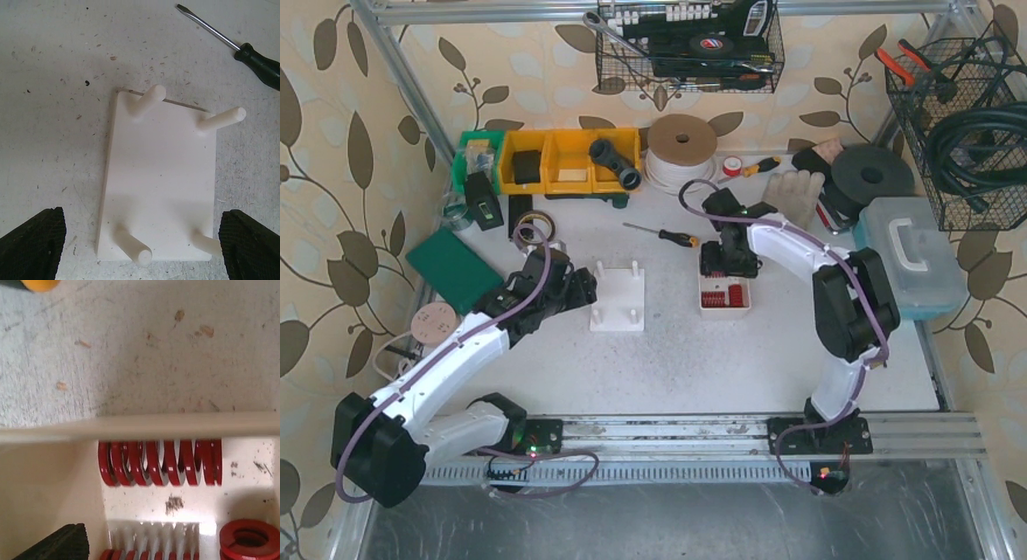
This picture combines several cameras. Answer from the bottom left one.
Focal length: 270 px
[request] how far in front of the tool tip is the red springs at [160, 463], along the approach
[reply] 27 millimetres
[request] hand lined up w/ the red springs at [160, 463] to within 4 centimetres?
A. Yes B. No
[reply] A
